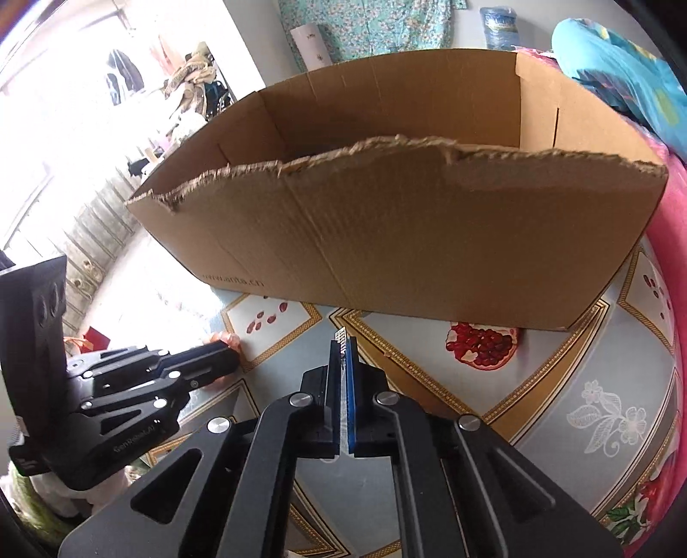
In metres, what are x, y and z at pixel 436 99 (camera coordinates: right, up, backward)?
(0.098, 0.190, -0.210)

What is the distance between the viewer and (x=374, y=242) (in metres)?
0.106

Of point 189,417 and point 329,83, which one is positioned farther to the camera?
point 329,83

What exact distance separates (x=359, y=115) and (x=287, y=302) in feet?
0.732

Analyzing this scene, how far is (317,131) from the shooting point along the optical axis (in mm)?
290

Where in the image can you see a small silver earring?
(342, 335)

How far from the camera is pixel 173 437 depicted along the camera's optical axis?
15.2 centimetres

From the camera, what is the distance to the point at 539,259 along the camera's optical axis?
80 mm

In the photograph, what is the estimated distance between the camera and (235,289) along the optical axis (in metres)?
0.211

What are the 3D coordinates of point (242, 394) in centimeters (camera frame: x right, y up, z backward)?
(-6.7, -7.5, -16.0)

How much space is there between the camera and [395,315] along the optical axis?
0.528 ft

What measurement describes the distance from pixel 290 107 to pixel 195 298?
0.811 ft

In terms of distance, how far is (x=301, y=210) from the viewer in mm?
101

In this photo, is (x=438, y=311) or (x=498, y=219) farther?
(x=438, y=311)

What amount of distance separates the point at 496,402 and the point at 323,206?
12.8cm

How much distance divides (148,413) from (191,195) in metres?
0.108

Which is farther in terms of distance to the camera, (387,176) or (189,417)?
(189,417)

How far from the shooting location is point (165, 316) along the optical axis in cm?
23.2
